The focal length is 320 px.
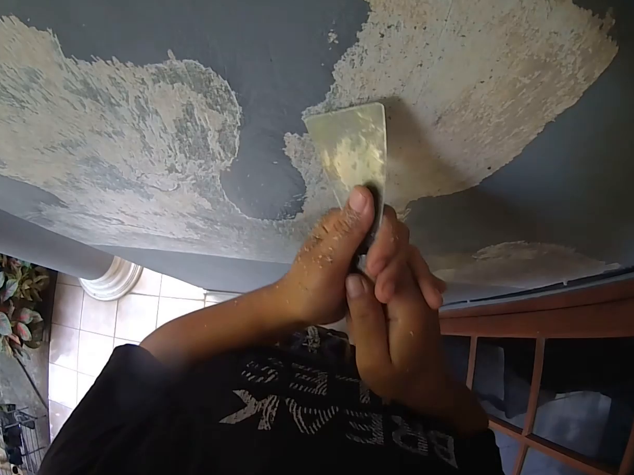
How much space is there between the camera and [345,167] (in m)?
0.195

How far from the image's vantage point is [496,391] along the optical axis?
138.7 cm

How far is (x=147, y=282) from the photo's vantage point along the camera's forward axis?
1.708 meters

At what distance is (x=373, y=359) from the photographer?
202mm

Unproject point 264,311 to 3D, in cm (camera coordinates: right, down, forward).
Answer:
(-4.2, 6.0, 25.0)

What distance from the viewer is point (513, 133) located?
182 millimetres

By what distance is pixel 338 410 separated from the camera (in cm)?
21.9

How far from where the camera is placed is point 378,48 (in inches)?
5.41

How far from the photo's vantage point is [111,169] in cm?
27.2

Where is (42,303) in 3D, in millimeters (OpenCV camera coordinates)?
(-1761, 404, 1471)

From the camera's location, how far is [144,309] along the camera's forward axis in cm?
172.6
